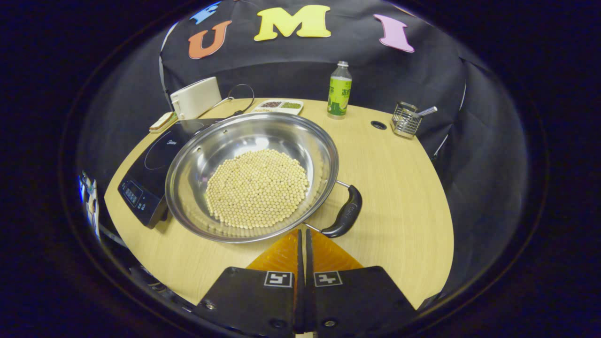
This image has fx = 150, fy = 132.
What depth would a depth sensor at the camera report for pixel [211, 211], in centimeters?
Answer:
20.2
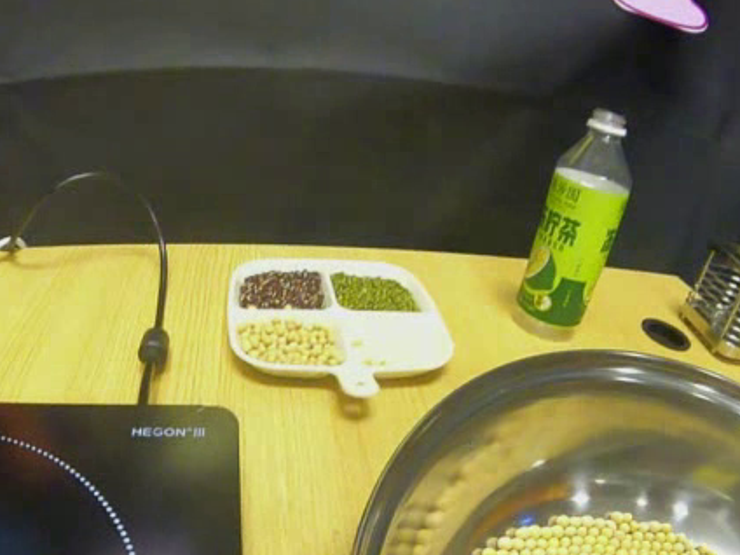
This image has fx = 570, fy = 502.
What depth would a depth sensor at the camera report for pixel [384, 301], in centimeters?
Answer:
41.1
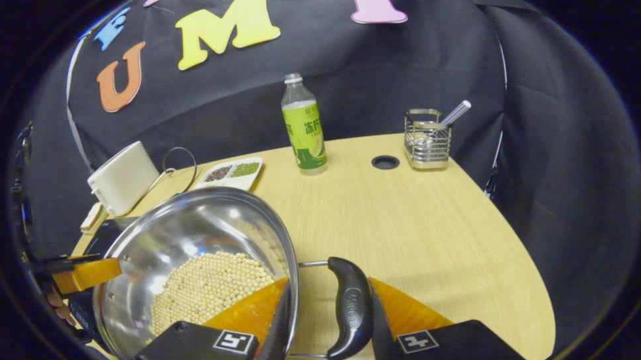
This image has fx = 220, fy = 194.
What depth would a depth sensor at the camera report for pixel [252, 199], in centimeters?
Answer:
18.8
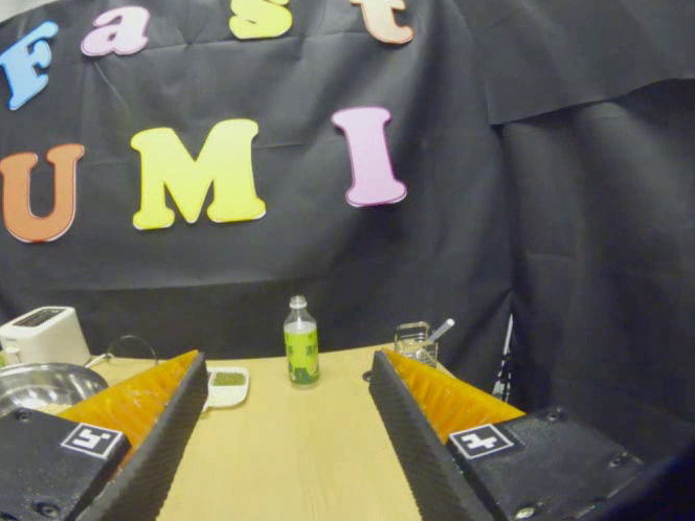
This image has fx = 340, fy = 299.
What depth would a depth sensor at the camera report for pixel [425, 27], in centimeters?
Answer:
79.7
